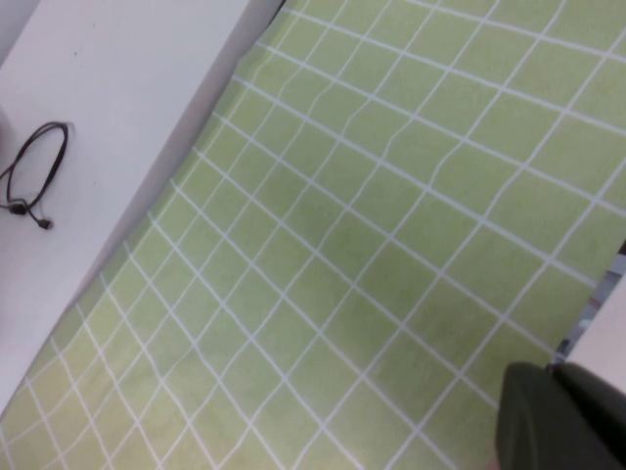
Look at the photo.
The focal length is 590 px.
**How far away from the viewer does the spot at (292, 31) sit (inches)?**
21.6 in

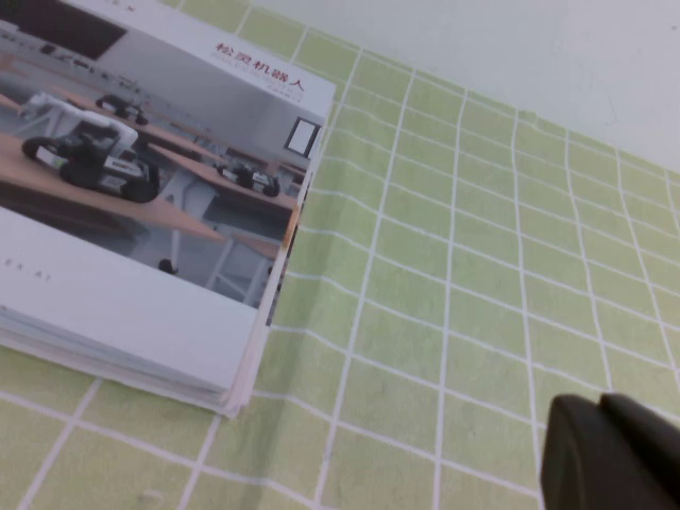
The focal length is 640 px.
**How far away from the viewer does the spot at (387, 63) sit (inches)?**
22.0 in

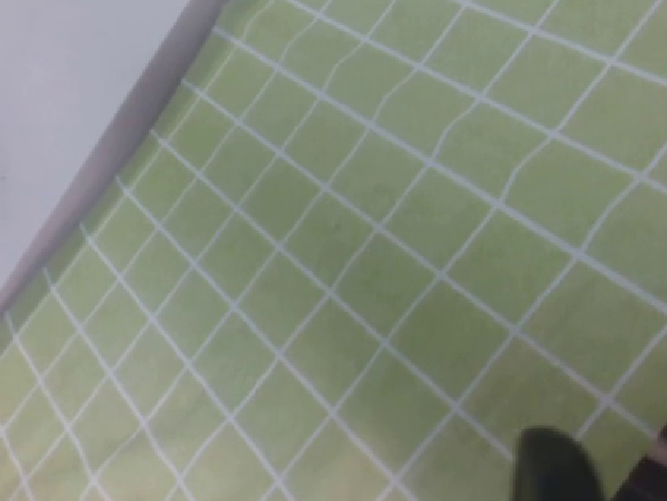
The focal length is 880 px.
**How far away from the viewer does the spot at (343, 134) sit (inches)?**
18.9 in

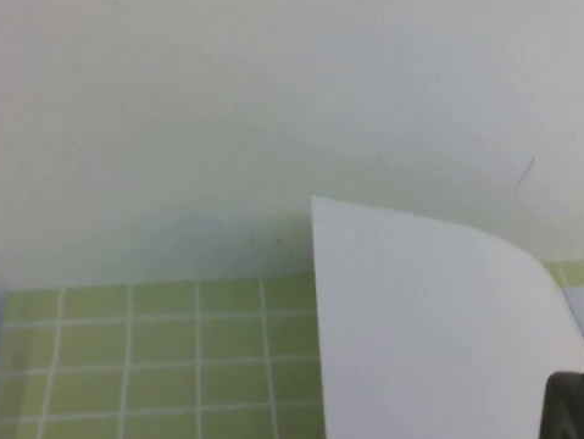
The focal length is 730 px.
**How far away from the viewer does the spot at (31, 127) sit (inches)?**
17.5 in

